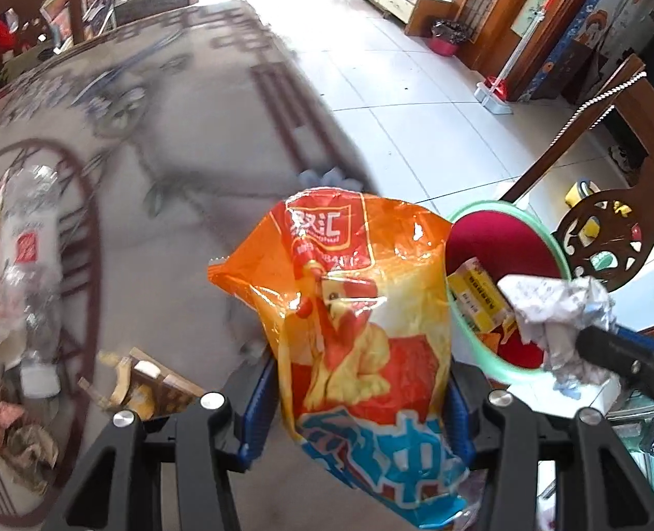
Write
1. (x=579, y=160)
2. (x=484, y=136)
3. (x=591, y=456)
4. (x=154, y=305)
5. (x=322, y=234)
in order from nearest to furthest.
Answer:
1. (x=591, y=456)
2. (x=322, y=234)
3. (x=154, y=305)
4. (x=484, y=136)
5. (x=579, y=160)

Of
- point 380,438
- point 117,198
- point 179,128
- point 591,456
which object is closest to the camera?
point 591,456

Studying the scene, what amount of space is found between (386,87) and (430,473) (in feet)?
6.067

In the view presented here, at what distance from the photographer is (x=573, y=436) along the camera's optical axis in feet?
0.174

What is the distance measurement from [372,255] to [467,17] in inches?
103.68

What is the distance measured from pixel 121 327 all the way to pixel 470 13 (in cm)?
266.6

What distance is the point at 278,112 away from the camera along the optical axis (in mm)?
290

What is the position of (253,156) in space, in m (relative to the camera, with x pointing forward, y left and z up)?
(0.263, 0.066, 0.095)

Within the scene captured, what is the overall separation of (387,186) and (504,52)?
154.2 cm

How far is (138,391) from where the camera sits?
0.162m

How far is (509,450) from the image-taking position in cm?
5.4

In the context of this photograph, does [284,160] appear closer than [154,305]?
No

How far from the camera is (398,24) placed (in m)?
2.021

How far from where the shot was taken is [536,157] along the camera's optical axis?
1564mm

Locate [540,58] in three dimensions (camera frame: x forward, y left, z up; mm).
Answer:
(1397, -1368, 1372)

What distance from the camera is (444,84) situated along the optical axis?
1.693m

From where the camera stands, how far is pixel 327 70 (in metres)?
1.554

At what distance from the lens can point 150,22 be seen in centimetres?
35.7

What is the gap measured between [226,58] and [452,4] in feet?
8.075

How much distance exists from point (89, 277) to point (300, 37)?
2118 mm

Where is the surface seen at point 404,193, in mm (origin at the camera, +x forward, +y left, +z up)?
(1255, -314, 296)

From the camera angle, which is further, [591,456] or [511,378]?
[511,378]

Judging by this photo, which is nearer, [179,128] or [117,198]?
[117,198]
